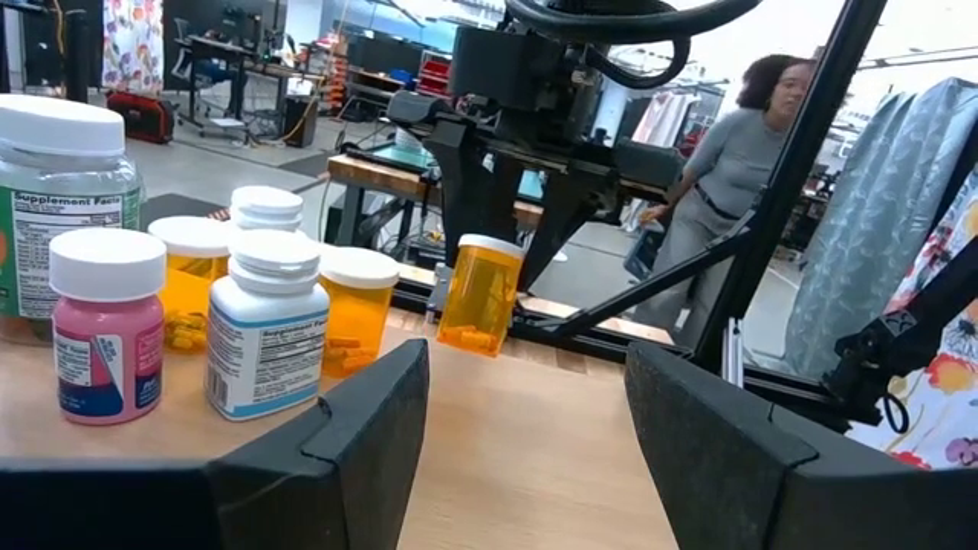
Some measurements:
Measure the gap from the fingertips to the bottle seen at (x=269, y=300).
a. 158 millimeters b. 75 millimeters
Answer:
a
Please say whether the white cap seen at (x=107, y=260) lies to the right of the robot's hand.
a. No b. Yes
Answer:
a
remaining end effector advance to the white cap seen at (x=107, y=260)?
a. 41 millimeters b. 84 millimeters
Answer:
b
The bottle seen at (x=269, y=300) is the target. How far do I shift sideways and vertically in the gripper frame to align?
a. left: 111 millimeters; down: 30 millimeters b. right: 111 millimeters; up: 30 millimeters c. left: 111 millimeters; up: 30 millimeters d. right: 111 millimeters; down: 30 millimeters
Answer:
a
